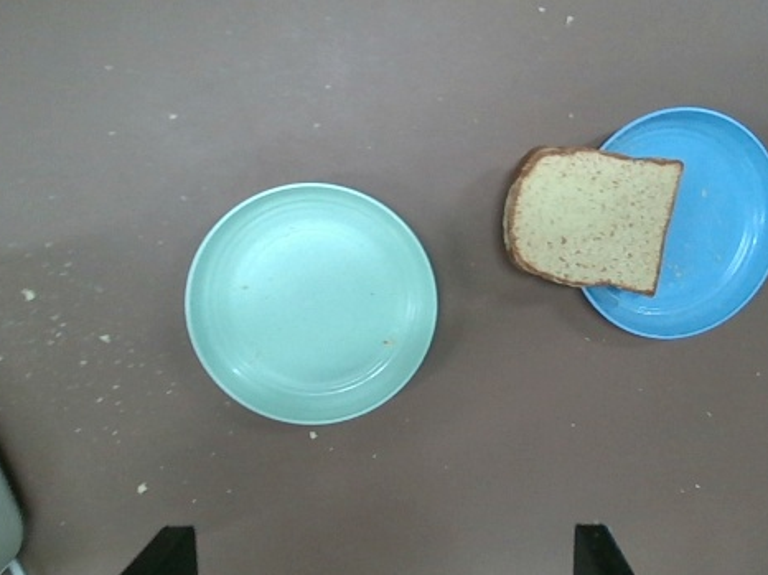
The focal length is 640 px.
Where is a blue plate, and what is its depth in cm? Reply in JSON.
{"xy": [730, 249], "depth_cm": 57.3}
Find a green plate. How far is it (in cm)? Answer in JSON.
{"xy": [310, 303], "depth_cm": 52.9}
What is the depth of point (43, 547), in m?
0.54
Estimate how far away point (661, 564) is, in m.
0.64
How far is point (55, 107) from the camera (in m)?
0.48
